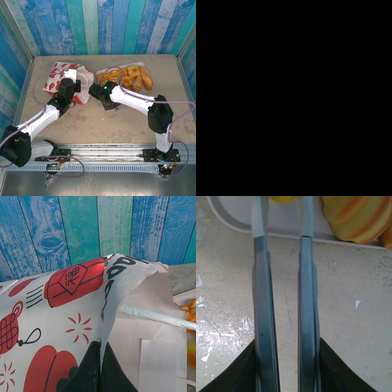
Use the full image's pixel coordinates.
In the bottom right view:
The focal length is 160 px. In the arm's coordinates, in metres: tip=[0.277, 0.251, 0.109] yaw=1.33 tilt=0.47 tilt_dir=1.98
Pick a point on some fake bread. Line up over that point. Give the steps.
Fake bread: pixel (360, 212)
Where the gripper would land: (287, 346)
Gap right in the picture ≈ 0.101 m
Gap up in the picture ≈ 0.093 m
Picture right, in the arm's axes = (cos(yaw), sin(yaw)) = (cos(1.33), sin(1.33)) = (0.238, 0.971)
Picture up, in the arm's axes = (-sin(yaw), cos(yaw)) = (-0.971, 0.238)
Move = gap right × picture right + gap up × picture up = 0.101 × (0.238, 0.971) + 0.093 × (-0.971, 0.238) = (-0.066, 0.120) m
New position = tip + move = (0.277, 0.251) + (-0.066, 0.120) = (0.211, 0.371) m
Length of the move = √((-0.066)² + 0.120²) = 0.137 m
Lined up before the move (within 0.02 m)? 0.137 ≥ 0.02, so no
